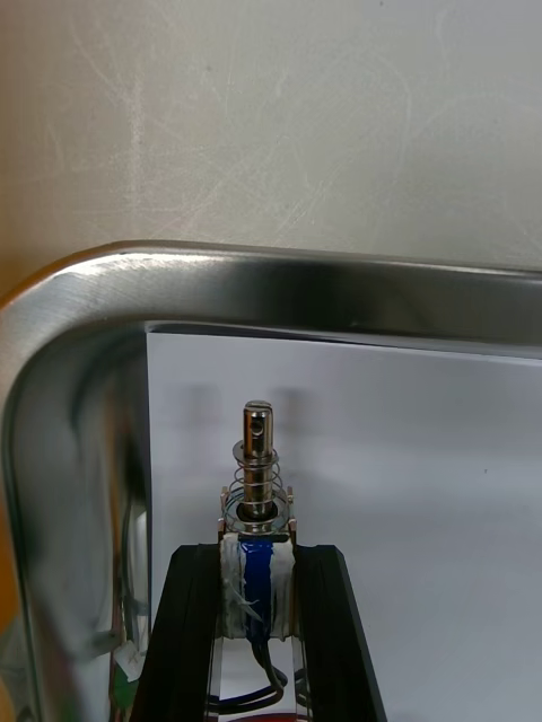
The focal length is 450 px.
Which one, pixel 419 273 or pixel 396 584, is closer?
pixel 419 273

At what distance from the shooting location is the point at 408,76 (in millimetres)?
86

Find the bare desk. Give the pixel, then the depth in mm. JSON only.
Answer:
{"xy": [317, 113], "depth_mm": 88}

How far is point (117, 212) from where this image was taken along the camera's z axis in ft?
0.309

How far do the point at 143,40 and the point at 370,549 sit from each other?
12.7 centimetres

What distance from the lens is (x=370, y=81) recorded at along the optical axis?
8.6cm

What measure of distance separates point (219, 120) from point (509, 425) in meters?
0.094

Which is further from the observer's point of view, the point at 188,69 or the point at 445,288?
the point at 188,69

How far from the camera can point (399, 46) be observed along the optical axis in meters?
0.084

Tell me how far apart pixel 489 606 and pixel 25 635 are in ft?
0.377

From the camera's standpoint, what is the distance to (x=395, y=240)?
9.4 cm

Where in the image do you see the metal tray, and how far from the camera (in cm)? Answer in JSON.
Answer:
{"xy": [339, 281], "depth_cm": 6.6}

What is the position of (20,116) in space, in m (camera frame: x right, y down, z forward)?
(-0.049, -0.048, 0.090)

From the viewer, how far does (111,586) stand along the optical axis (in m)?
0.111

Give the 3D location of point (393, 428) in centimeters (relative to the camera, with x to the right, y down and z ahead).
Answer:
(3.1, 1.8, 10.4)

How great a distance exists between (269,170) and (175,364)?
0.151 feet

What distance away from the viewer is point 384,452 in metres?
0.106

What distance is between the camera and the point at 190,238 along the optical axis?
0.313 ft

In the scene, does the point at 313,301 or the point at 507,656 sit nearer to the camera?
the point at 313,301
